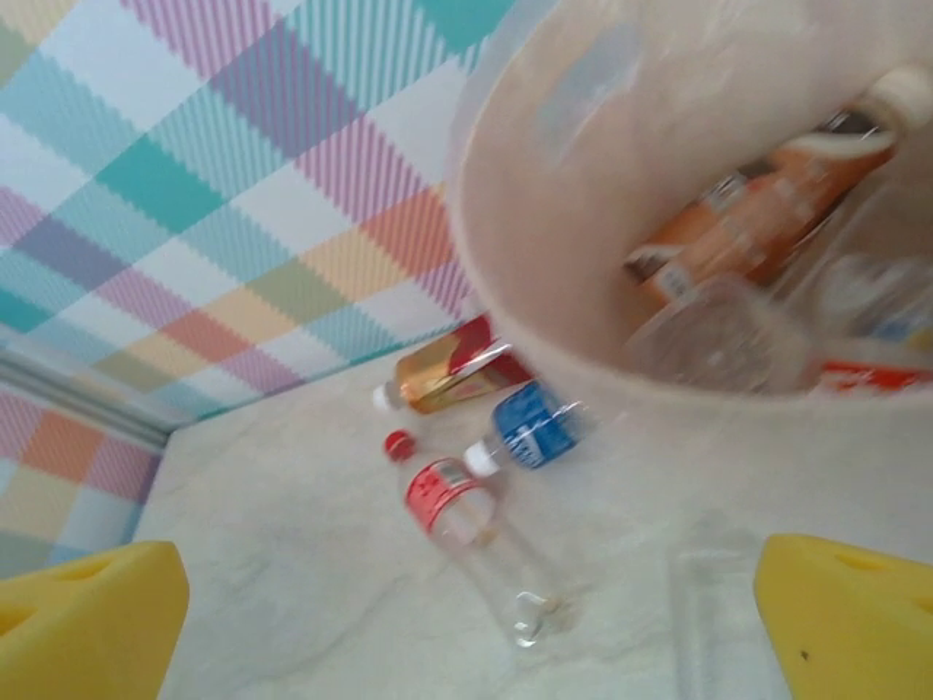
What advance is still needed to bring the fingertips level with the red label at column 442, row 480 in centimeters? Number only. 31.4
Could you tell me how far to the left or right the white cap at column 477, row 458 is from the fingers in centimeters? right by 1.2
Measured only along the gripper's pointing direction, how far away from the fingertips is the white cap at column 477, row 458 in centimeters? Number only. 32.8
Operator question: is the red label at column 442, row 480 to the gripper's left in this view? yes
